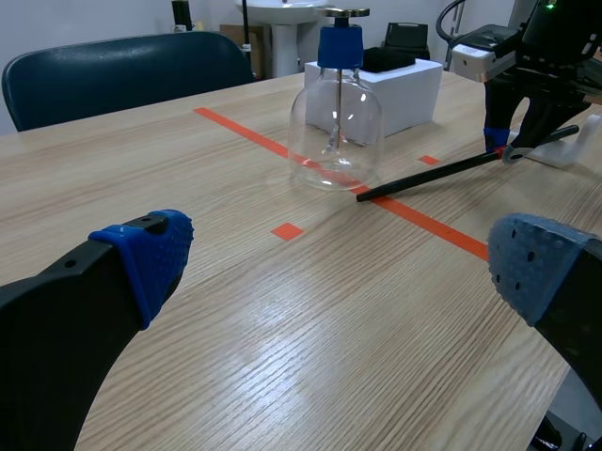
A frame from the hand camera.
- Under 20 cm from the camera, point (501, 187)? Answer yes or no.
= no
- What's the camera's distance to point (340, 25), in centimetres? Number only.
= 29.7
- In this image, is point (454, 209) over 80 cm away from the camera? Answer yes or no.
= no
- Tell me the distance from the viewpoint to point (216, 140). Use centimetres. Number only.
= 45.4
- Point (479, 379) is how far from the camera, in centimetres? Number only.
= 20.1
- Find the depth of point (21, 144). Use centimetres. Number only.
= 43.1
